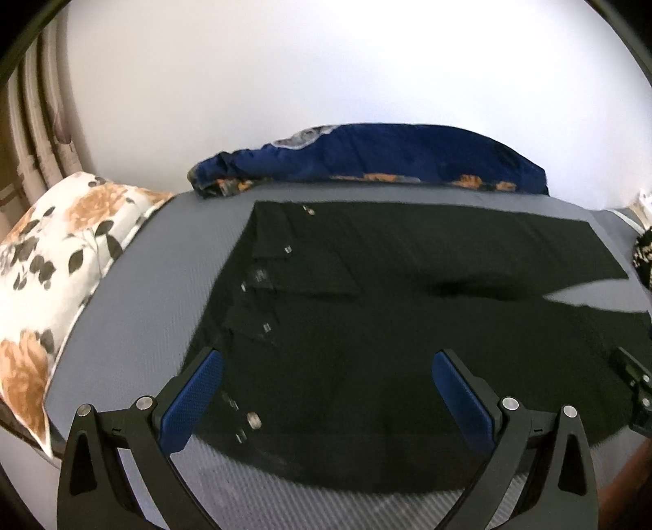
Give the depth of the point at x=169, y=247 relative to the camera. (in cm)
37.8 centimeters.
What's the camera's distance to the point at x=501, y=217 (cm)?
35.6 centimeters.
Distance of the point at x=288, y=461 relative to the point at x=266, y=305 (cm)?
15.8 centimeters.
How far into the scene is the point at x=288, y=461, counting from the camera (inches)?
6.0 inches.
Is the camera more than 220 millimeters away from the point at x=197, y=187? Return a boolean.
True
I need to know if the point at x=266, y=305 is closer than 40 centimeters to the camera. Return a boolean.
True
